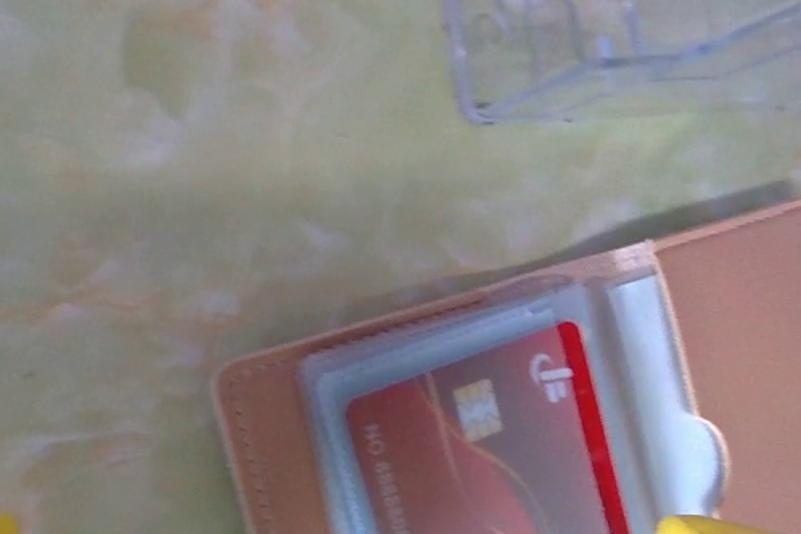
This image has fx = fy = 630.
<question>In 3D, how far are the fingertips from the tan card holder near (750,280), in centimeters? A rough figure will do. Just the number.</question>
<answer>13</answer>
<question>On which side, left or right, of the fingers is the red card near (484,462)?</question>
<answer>right</answer>
